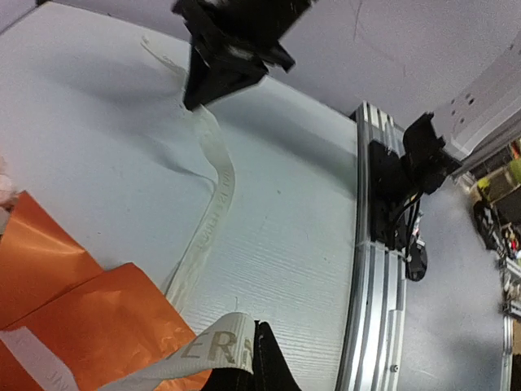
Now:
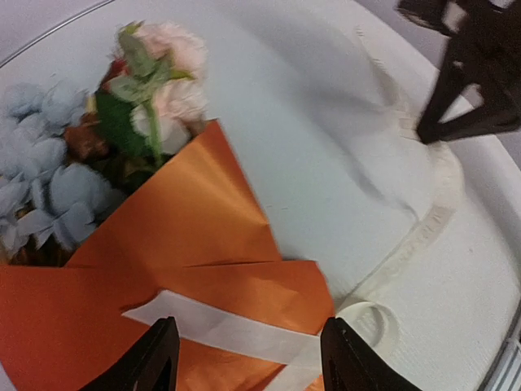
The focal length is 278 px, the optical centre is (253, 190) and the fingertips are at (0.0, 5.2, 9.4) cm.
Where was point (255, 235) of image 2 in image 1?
[77, 263]
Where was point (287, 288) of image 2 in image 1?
[113, 291]
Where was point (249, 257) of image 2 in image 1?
[77, 281]
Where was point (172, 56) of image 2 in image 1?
out of view
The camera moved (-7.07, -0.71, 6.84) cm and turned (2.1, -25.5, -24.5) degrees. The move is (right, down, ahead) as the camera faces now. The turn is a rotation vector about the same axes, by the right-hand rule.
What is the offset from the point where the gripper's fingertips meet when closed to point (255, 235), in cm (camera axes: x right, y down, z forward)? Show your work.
Same point in image 1: (77, 263)
Lens distortion: too large to triangulate
Depth by eye ≈ 19.0 cm
Right of the camera = (x − centre x) × depth / focal length = (255 − 253) × 19.0 / 278 = 0.1 cm
Down from the camera = (y − centre y) × depth / focal length = (235 − 190) × 19.0 / 278 = 3.1 cm
From the fingertips = (right, down, depth) − fingertips = (0.1, 3.1, 19.0) − (0.0, 5.2, 9.4) = (0.1, -2.1, 9.6) cm
Between the fingers? no
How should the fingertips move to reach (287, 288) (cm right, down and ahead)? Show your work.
Same point in image 1: (113, 291)
Lens distortion: too large to triangulate
Depth by eye ≈ 17.6 cm
Right of the camera ≈ 2.3 cm
Down from the camera ≈ 6.5 cm
From the fingertips = (right, down, depth) − fingertips = (2.3, 6.5, 17.6) − (0.0, 5.2, 9.4) = (2.3, 1.3, 8.2) cm
Between the fingers? no
